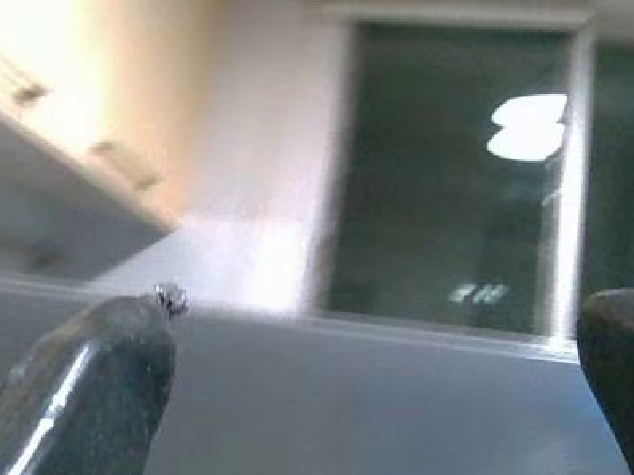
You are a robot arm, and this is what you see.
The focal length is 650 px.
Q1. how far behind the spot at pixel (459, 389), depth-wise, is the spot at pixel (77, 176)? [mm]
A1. Approximately 692 millimeters.

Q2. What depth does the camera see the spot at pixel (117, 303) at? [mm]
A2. Approximately 87 millimeters.

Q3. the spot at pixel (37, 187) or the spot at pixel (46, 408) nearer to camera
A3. The spot at pixel (46, 408).

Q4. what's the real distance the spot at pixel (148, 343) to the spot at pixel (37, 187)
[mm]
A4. Approximately 933 millimeters.

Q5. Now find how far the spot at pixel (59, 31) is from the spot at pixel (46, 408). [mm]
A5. Approximately 904 millimeters.

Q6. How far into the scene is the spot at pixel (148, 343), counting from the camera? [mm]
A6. Approximately 86 millimeters.

